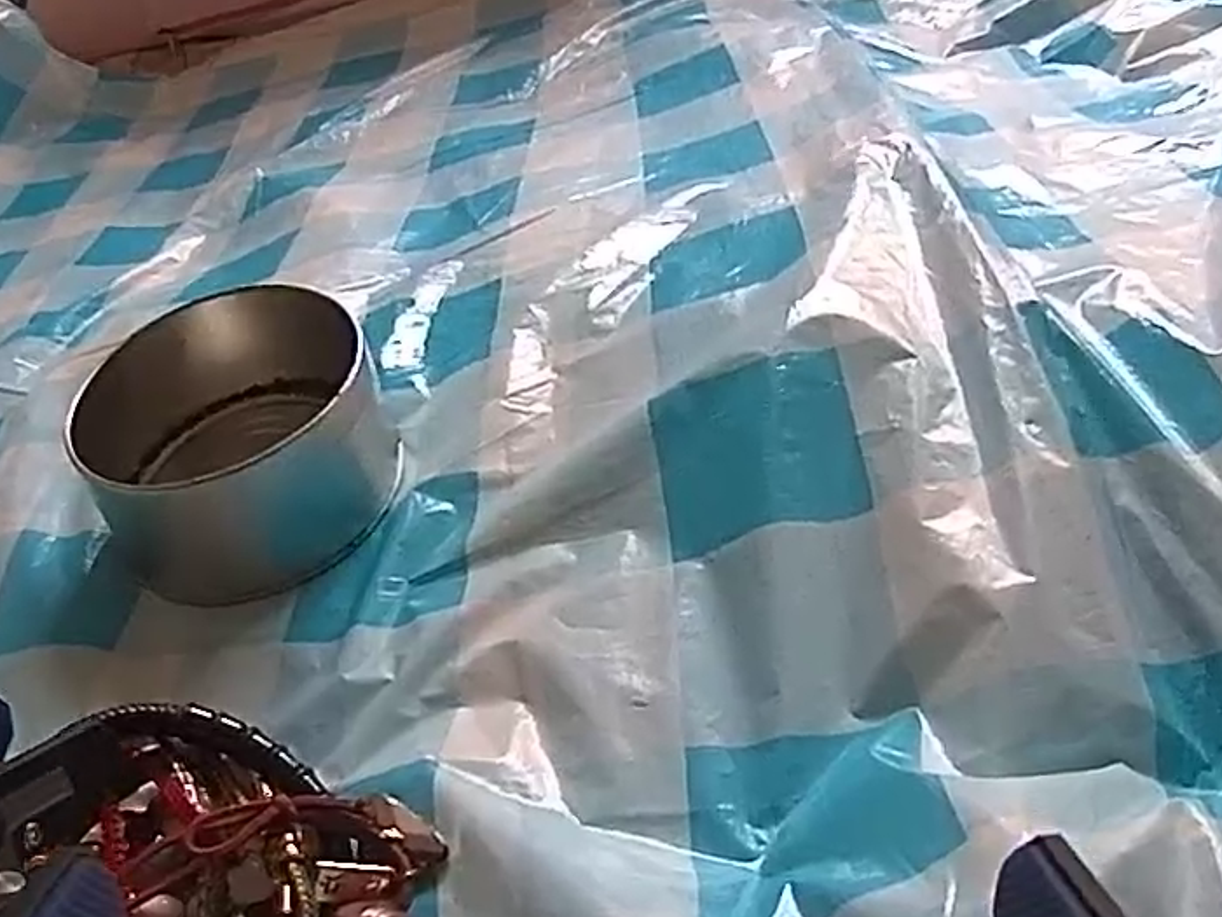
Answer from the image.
(1) need width of the open round metal tin
Solution: About 8.9 cm.
